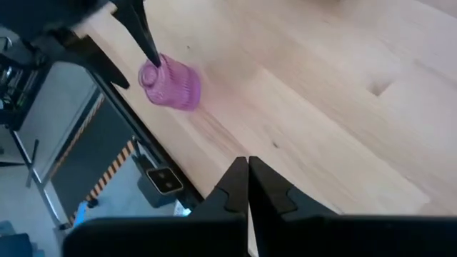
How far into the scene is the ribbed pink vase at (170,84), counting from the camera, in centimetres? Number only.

28.2

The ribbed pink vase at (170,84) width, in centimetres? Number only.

6.1

